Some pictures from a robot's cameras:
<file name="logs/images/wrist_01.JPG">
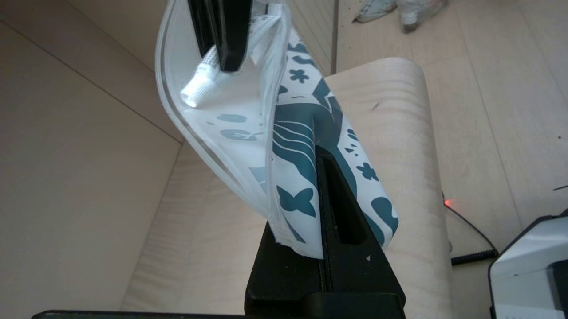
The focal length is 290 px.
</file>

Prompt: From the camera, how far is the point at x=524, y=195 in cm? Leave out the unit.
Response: 86.2

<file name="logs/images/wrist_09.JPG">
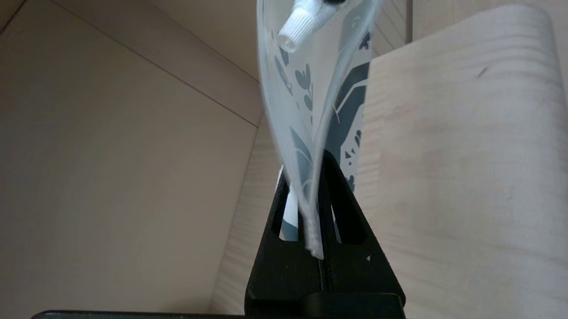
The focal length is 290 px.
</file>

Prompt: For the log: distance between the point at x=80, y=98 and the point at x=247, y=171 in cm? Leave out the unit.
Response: 23.6

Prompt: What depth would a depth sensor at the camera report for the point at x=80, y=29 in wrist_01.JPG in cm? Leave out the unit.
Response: 38.8

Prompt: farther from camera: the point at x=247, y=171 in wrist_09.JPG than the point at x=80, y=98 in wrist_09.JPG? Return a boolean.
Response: True

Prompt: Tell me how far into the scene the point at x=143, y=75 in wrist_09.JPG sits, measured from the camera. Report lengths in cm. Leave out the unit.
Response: 38.4

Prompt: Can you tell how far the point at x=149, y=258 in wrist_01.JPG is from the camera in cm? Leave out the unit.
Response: 38.4

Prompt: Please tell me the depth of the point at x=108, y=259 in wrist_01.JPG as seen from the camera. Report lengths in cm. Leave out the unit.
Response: 37.0

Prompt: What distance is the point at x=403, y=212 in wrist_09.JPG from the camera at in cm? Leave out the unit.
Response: 25.3

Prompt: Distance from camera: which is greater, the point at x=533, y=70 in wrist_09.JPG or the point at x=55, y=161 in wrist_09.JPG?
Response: point at x=55, y=161 in wrist_09.JPG

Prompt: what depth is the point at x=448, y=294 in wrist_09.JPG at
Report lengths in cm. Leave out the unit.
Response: 20.4

